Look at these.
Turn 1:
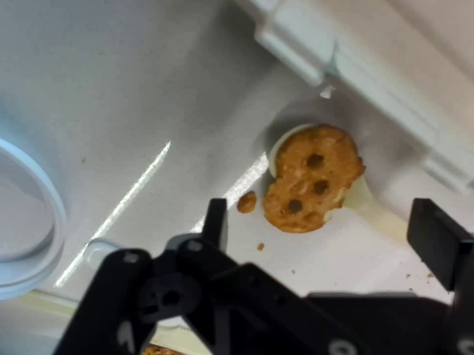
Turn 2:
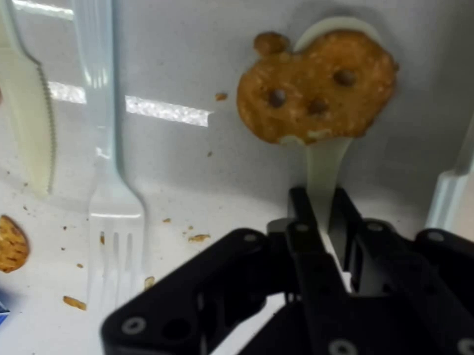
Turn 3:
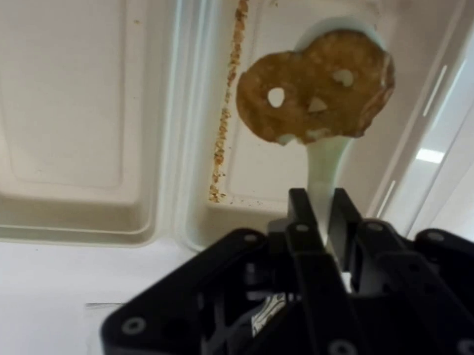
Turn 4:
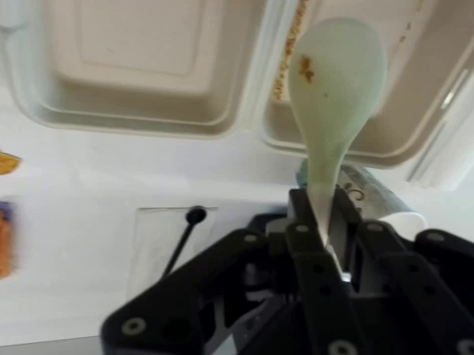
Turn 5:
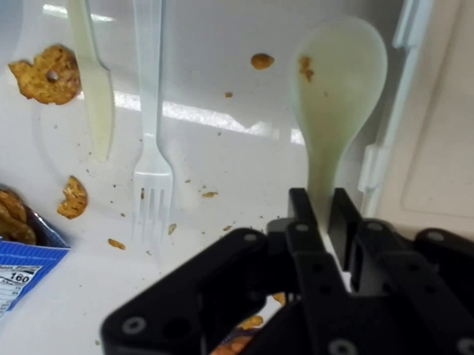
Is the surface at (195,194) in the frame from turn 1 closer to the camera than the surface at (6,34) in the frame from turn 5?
yes
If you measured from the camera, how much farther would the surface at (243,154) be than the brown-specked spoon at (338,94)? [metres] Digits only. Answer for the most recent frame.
0.094
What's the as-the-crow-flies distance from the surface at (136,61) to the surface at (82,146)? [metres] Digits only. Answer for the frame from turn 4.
0.084
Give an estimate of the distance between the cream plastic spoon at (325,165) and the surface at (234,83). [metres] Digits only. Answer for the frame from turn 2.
0.053
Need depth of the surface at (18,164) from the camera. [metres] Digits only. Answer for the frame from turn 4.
0.285
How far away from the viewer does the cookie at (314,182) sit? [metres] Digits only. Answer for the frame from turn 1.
0.170
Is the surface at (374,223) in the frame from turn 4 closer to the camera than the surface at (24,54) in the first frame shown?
yes
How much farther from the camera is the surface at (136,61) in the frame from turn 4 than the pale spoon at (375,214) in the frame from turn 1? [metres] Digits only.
0.064
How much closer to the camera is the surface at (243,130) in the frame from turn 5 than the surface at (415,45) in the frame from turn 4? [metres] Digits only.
0.059
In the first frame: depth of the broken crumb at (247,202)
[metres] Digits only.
0.185
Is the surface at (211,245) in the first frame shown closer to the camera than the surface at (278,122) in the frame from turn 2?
yes
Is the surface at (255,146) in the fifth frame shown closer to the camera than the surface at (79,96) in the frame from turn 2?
no
